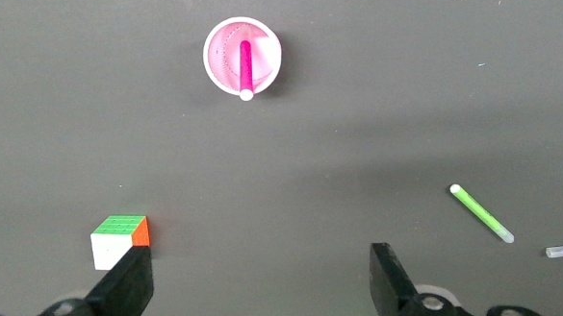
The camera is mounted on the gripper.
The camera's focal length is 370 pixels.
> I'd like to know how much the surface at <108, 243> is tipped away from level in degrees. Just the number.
3
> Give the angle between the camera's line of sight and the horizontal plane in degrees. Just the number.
71
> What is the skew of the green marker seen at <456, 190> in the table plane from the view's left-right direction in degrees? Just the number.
42
